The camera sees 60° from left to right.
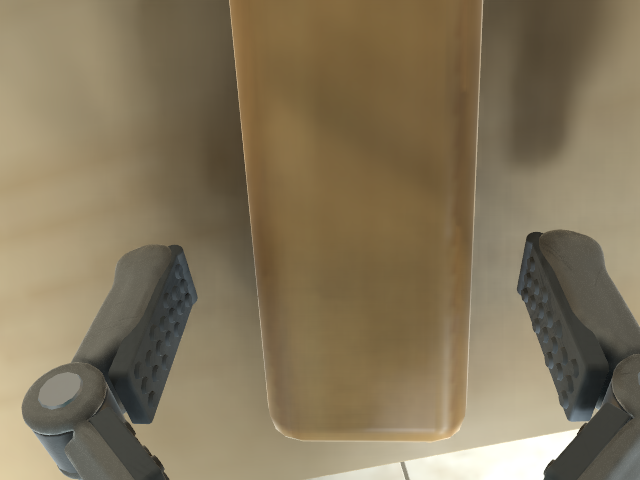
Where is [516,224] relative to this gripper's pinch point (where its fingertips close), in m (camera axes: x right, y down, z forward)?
(0.041, -0.009, 0.017)

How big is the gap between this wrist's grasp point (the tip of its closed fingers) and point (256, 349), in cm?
4.9

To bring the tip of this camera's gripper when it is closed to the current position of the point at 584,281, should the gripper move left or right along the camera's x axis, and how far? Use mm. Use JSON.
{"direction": "right", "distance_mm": 40}

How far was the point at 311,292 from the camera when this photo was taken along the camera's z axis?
0.108 meters

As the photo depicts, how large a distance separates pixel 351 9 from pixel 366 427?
0.266 ft

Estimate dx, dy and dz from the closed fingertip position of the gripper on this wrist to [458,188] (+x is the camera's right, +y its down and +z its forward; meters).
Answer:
(0.018, -0.014, -0.020)

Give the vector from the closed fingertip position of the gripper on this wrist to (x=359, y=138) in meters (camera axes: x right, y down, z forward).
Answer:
(0.000, -0.023, -0.023)

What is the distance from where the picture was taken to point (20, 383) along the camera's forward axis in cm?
16.4

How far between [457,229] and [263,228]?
3.6 cm

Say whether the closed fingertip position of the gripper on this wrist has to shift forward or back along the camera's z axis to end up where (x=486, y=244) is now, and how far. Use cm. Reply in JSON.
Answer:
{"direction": "forward", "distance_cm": 1.9}

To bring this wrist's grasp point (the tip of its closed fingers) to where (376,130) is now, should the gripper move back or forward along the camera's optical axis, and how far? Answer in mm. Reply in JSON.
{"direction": "back", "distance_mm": 23}

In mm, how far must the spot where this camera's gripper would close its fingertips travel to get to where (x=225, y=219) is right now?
39

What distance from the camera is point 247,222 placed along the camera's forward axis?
0.142m

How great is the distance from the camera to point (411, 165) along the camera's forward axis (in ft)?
0.321

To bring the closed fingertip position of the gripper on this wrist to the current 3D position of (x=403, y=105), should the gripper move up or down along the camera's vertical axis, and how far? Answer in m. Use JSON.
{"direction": "up", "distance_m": 0.028}

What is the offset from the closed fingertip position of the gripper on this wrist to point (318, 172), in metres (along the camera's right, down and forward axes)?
(-0.007, -0.017, -0.020)

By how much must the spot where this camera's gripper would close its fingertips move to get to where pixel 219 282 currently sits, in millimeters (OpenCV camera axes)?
(-33, 6, 28)

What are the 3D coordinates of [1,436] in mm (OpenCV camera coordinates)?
(-97, 60, 171)

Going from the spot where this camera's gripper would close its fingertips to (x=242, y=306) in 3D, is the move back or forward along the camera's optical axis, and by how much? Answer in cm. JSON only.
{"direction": "forward", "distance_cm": 3.0}

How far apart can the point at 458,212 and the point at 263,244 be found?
0.120ft
